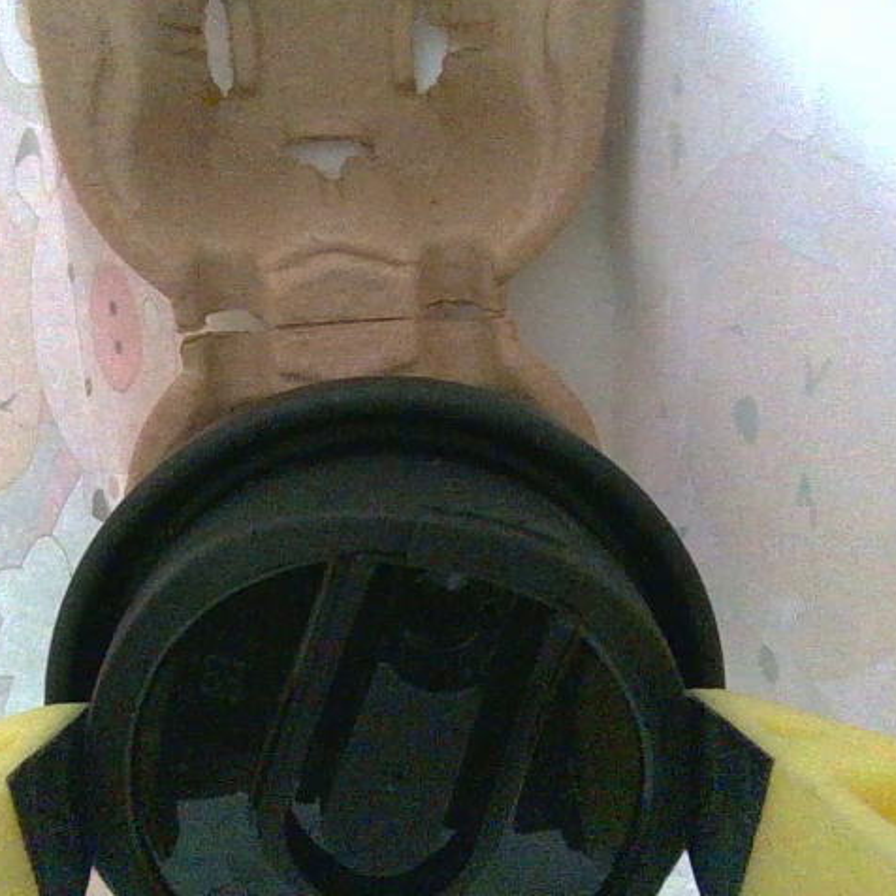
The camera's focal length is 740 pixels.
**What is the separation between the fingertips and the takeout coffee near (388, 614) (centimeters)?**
2.0cm.

